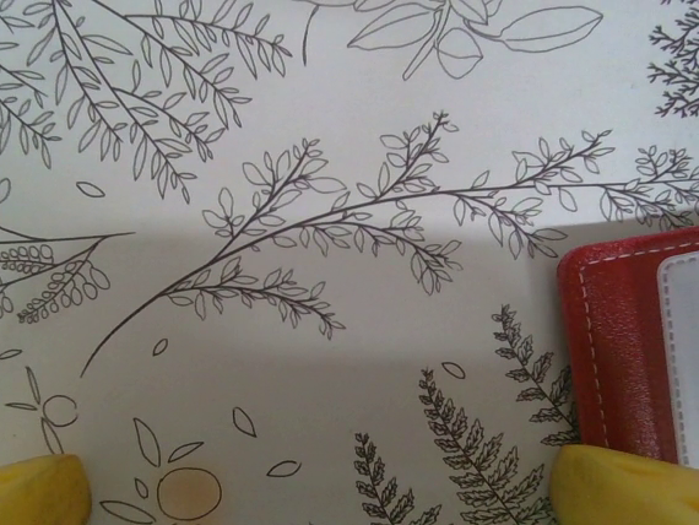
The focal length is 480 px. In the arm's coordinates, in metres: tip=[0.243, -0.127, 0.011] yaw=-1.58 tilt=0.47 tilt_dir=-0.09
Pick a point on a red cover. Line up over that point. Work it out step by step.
Red cover: at (607, 281)
Going straight down, the gripper lands at: (319, 467)
Gap right in the image ≈ 0.054 m
Gap up in the image ≈ 0.035 m
Image right, in the arm's axes = (cos(yaw), sin(yaw)) = (cos(-1.58), sin(-1.58)) = (-0.009, -1.000)
Image up, in the arm's axes = (-sin(yaw), cos(yaw)) = (1.000, -0.009)
Move = gap right × image right + gap up × image up = 0.054 × (-0.009, -1.000) + 0.035 × (1.000, -0.009) = (0.035, -0.054) m
Target = tip + move = (0.243, -0.127) + (0.035, -0.054) = (0.278, -0.181) m
Distance to move = √(0.035² + (-0.054)²) = 0.064 m
Lined up to begin with (within 0.02 m)? 0.064 ≥ 0.02, so no
